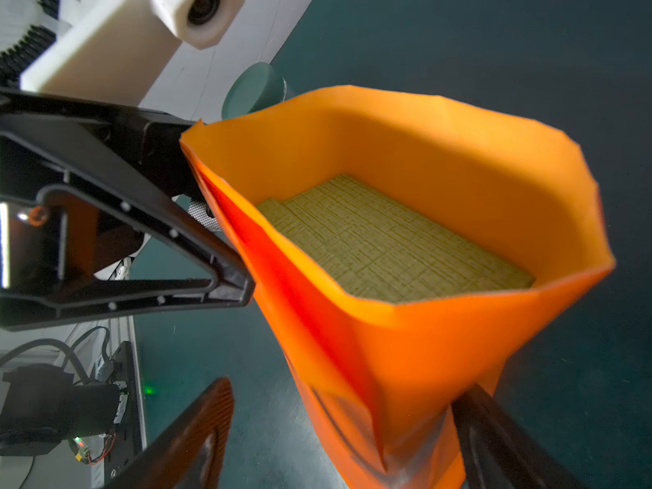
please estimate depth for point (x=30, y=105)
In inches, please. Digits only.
4.3

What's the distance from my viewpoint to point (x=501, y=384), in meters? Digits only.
0.192

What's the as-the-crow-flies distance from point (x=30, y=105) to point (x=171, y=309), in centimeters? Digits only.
9.3

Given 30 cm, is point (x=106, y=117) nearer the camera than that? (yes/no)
yes

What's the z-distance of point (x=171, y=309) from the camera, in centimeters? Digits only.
11.5

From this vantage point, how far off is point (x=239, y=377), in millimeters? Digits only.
329

